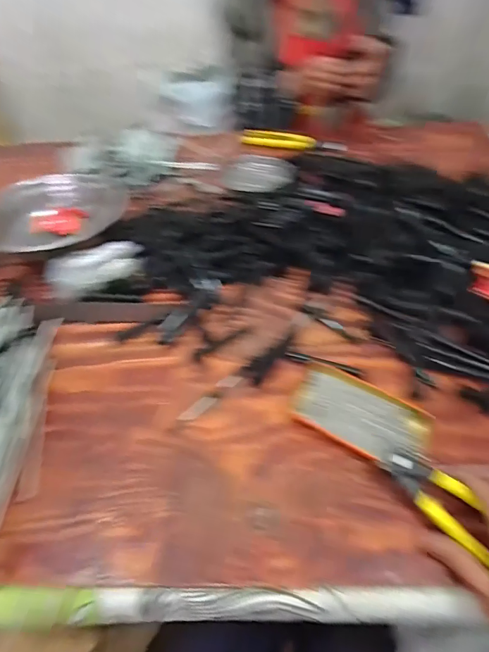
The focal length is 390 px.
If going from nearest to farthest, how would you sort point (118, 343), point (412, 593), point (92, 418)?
point (412, 593)
point (92, 418)
point (118, 343)

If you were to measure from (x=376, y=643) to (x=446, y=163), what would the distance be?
92.8 centimetres

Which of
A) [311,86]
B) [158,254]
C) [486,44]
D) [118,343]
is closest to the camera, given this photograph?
[118,343]

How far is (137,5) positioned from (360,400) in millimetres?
1934

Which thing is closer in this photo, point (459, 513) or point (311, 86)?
point (459, 513)

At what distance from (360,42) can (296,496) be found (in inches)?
44.20

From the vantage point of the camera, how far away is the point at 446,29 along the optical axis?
5.644 feet

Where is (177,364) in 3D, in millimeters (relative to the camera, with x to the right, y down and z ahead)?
(-85, 49, 501)

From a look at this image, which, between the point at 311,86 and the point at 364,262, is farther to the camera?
the point at 311,86

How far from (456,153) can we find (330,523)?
90.9 cm

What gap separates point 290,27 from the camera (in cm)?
101.5

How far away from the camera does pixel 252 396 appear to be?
1.527 feet

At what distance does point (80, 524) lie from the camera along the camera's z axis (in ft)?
1.258

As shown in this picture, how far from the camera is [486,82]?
5.568 feet

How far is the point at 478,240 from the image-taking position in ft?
1.922

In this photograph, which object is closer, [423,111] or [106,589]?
[106,589]

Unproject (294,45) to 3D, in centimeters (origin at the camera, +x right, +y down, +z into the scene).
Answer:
(13.1, -74.0, 103.9)

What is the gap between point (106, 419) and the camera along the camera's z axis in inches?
17.94

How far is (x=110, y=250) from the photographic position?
612 mm

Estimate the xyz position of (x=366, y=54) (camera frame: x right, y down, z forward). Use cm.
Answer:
(30.6, -68.3, 99.2)

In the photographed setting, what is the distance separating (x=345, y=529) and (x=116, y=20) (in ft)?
6.606

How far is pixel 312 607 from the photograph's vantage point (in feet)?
1.154

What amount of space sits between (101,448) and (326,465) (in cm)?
24.7
